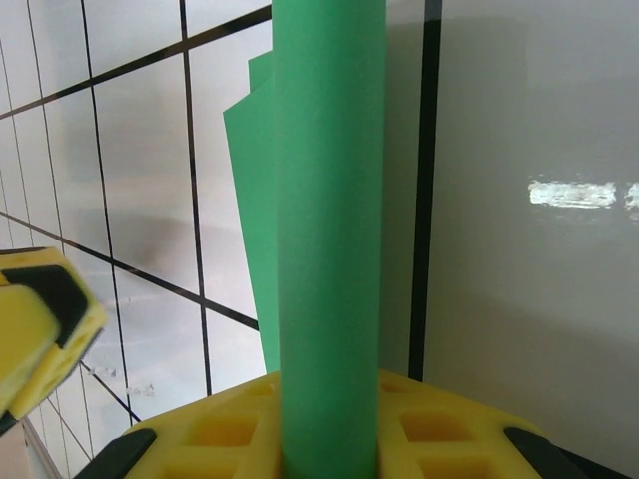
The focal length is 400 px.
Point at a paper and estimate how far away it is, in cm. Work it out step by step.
Location: (329, 200)
Edge pixels: (279, 239), (380, 239)
Span in the image = 380 - 279 = 101 px
True span ≈ 1.4 cm
Depth = focal length × true span / span in the image = 400 × 1.4 / 101 = 5.5 cm
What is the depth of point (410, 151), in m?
0.090
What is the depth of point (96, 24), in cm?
19.6
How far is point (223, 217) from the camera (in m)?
0.145
